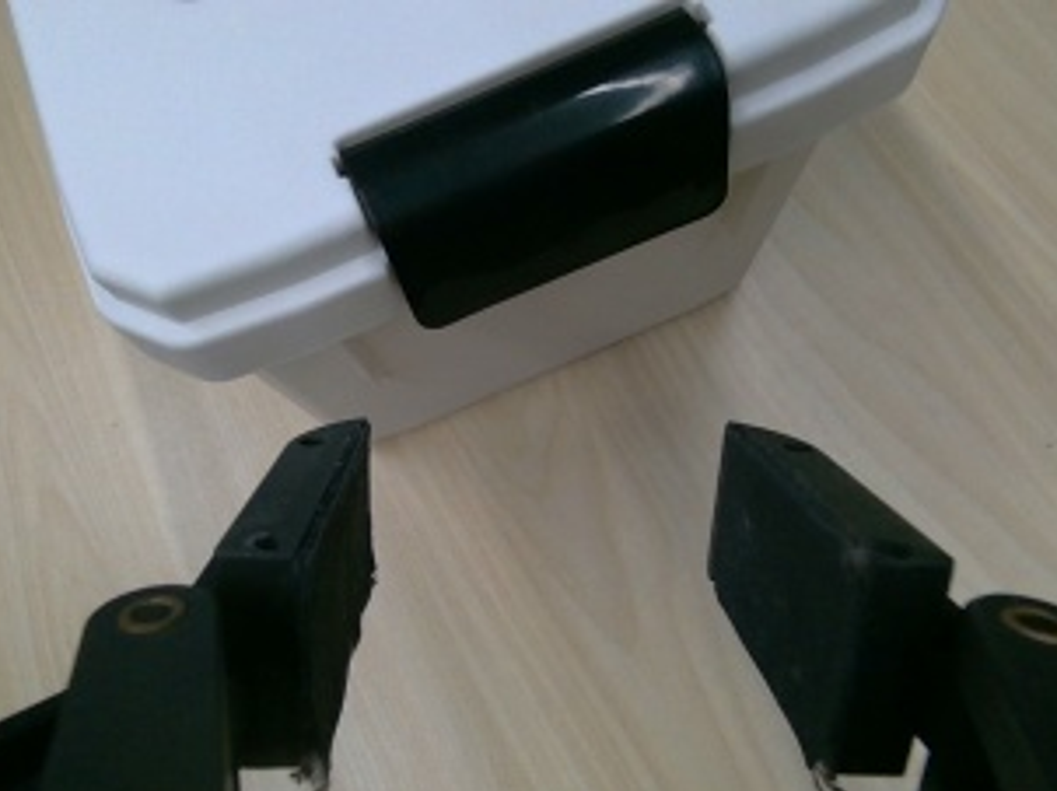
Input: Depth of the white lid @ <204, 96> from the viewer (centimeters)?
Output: 14.2 centimeters.
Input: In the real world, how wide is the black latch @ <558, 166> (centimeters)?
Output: 3.5 centimeters.
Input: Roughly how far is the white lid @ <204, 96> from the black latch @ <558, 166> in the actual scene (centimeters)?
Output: 6.8 centimeters.
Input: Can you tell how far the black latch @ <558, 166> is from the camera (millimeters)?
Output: 134 millimeters.
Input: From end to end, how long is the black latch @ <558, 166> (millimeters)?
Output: 65 millimeters.
